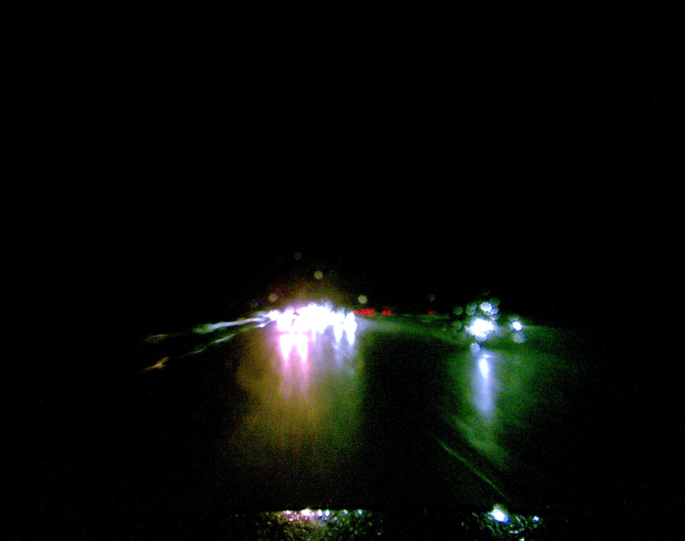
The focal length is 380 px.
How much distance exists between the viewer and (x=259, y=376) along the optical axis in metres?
9.45

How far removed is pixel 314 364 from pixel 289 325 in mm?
16083

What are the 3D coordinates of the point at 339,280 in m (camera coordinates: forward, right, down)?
(3.42, -0.03, 0.09)

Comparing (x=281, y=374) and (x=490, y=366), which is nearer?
(x=281, y=374)

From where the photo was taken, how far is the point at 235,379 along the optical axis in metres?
9.21

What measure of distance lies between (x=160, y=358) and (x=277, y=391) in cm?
736

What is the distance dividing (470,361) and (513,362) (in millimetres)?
1119

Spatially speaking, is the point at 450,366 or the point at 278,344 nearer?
the point at 450,366

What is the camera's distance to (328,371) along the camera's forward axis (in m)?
9.97

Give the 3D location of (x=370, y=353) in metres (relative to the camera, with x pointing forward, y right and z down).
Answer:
(13.86, 1.01, 3.00)

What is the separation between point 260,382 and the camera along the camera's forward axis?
28.0 feet

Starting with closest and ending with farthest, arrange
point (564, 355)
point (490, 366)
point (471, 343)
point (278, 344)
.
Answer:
point (490, 366) < point (564, 355) < point (471, 343) < point (278, 344)

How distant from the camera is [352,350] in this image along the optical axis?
1515 cm

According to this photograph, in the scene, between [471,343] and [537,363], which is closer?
[537,363]

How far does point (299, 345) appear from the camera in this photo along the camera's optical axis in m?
17.2

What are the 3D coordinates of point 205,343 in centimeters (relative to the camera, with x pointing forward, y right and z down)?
(1938, -723, 378)

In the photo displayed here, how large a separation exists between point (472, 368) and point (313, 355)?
18.4 ft

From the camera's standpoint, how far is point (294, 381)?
28.8 ft

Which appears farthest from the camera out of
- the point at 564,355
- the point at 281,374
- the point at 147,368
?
the point at 564,355

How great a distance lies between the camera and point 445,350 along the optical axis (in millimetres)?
14634

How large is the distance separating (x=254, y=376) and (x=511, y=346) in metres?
10.6

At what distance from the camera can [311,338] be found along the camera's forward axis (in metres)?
21.5

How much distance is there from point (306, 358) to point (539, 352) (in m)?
7.79
